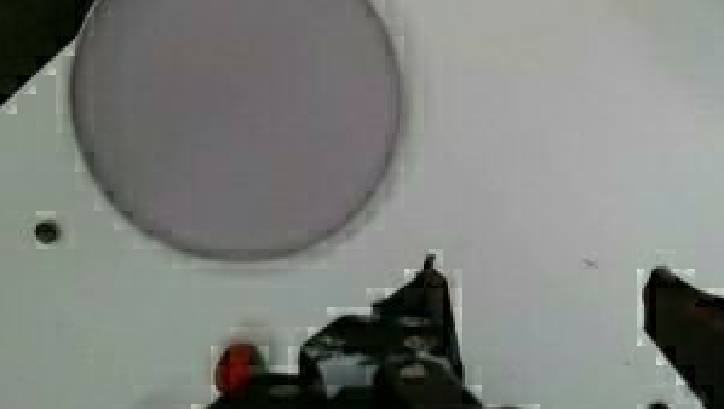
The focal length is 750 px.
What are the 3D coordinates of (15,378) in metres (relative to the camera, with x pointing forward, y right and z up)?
(0.584, -0.258, -0.129)

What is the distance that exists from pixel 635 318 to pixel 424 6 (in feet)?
0.944

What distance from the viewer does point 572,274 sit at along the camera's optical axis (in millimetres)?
565

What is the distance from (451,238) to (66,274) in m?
0.289

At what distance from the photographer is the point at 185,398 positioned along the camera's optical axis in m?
0.582

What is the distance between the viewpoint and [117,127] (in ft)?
1.842

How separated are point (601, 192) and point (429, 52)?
0.170m

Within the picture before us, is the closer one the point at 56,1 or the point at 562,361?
the point at 562,361

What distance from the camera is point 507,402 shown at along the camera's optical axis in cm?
57.2

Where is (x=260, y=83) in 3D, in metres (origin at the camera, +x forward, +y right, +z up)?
(0.556, -0.076, 0.090)

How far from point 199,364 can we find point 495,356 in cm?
22.3

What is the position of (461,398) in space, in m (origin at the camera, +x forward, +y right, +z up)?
(0.103, 0.014, -0.026)

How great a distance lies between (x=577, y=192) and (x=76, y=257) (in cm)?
38.1

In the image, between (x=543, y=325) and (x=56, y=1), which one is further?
(x=56, y=1)

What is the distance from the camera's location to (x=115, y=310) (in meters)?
0.578

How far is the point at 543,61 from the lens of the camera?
559 mm

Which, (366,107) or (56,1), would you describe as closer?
(366,107)

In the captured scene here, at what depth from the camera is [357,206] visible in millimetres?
565

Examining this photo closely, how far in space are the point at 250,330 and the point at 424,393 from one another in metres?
0.485

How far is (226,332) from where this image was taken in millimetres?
577

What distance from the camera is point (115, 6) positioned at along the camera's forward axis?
54.6 centimetres
